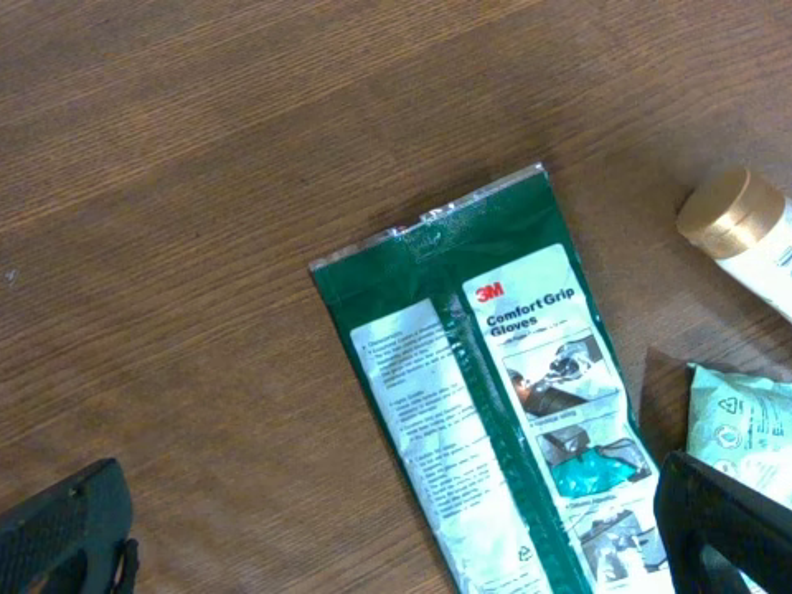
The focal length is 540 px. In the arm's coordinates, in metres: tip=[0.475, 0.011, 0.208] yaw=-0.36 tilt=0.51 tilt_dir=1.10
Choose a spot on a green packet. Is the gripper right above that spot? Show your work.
Green packet: at (457, 299)
Where the gripper would land: (371, 376)
Offset right in the picture ≈ 0.047 m
Offset up in the picture ≈ 0.045 m
Picture right, in the arm's axes = (cos(yaw), sin(yaw)) = (cos(-0.36), sin(-0.36)) = (0.936, -0.352)
Picture up, in the arm's axes = (-sin(yaw), cos(yaw)) = (0.352, 0.936)
Move = offset right * picture right + offset up * picture up = 0.047 * (0.936, -0.352) + 0.045 * (0.352, 0.936) = (0.060, 0.026) m
Goal = tip + move = (0.475, 0.011) + (0.060, 0.026) = (0.535, 0.037) m
Distance to move = sqrt(0.060^2 + 0.026^2) = 0.065 m
Lined up (within 0.02 m)? 0.065 >= 0.02, so no
